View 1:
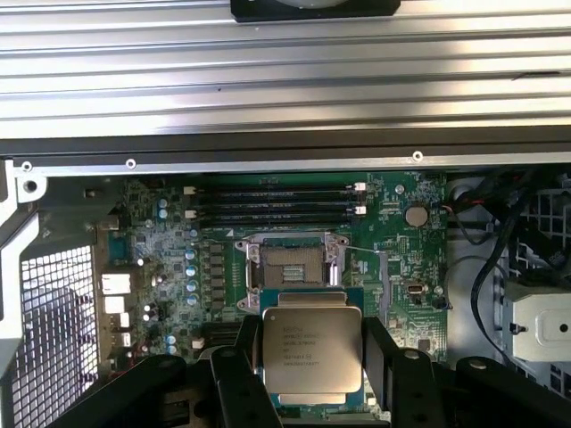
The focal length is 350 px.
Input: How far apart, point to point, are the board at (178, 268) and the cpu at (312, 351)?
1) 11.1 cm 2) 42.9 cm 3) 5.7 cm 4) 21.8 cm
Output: 4
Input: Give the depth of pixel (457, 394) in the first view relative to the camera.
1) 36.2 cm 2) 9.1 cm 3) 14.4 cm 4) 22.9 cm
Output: 2
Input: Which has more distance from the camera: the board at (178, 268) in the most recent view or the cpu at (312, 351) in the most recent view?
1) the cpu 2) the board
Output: 2
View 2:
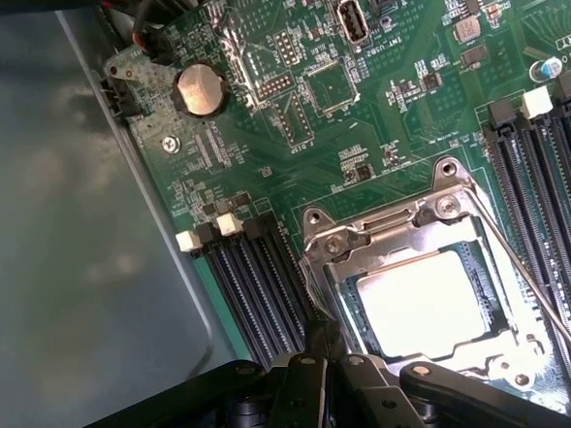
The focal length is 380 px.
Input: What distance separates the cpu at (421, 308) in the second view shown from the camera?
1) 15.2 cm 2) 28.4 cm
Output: 1
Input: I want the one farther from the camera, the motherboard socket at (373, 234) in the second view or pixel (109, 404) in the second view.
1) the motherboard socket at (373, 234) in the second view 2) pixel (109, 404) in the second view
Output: 1
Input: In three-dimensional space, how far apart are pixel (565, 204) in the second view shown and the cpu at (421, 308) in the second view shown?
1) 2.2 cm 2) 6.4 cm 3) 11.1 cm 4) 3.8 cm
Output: 2
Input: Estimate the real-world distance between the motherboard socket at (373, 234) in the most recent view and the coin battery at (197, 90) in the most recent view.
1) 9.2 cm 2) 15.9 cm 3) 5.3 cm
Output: 1
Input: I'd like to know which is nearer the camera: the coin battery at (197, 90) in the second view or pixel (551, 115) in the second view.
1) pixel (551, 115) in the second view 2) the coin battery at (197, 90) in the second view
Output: 1
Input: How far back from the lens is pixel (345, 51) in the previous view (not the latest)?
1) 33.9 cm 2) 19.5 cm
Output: 1
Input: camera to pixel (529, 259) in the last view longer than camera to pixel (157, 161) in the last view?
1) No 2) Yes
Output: 1
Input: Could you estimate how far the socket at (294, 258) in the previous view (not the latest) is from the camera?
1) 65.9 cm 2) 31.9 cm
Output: 2
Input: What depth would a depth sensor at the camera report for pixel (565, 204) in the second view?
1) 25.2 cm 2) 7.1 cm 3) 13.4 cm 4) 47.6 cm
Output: 3
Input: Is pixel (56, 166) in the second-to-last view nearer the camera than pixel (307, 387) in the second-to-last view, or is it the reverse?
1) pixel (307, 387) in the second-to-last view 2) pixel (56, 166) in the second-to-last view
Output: 1
